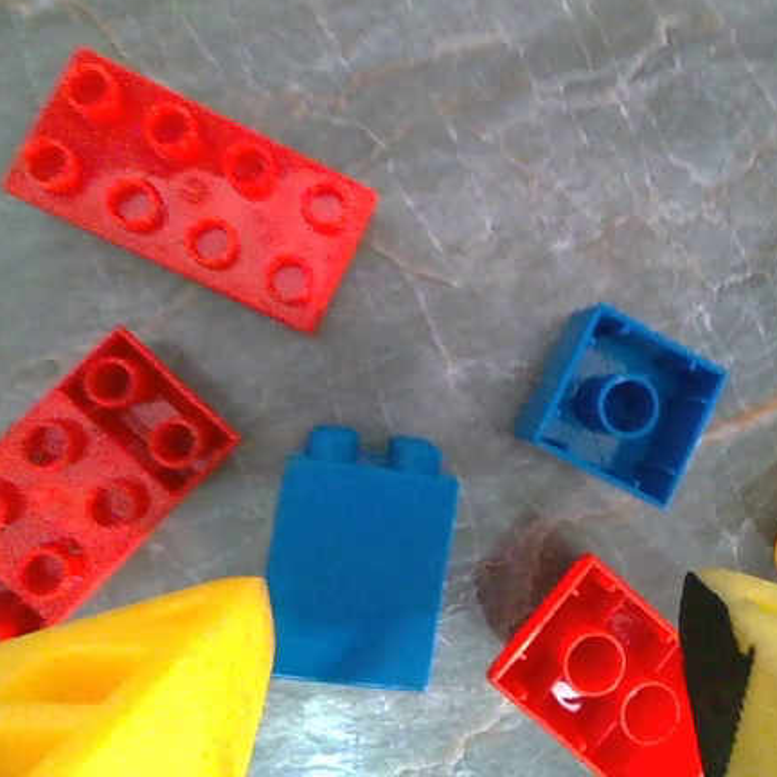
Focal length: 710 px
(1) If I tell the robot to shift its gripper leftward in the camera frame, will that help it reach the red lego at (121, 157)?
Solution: yes
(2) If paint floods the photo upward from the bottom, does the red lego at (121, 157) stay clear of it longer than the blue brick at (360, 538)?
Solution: yes
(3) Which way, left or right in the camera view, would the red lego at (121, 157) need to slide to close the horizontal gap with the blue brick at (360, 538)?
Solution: right
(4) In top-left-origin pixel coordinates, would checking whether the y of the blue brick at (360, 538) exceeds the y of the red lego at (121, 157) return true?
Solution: yes
